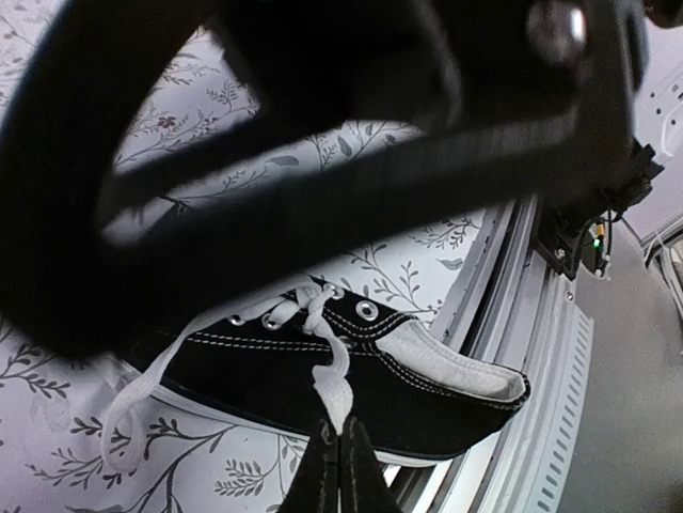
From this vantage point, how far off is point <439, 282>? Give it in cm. Approximately 26.1 centimetres.
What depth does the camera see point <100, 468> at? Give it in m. Around 0.124 metres.
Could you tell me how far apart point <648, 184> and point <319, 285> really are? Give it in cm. They're about 35.7 centimetres apart.
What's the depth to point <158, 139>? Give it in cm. 22.7 centimetres from the camera.
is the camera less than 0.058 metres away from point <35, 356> no
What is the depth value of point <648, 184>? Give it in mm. About 276 millimetres from the camera.
